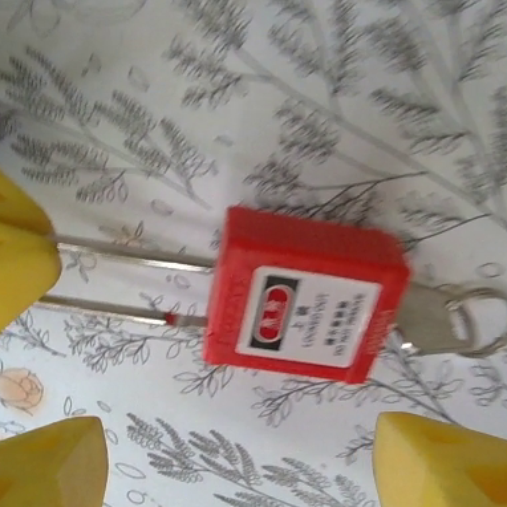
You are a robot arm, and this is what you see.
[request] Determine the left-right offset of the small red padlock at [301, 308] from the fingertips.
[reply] 1.6 cm to the right
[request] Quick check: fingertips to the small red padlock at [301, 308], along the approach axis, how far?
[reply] about 3.9 cm
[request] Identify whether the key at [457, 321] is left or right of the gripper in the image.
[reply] right
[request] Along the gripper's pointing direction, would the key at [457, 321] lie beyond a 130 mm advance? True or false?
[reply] false
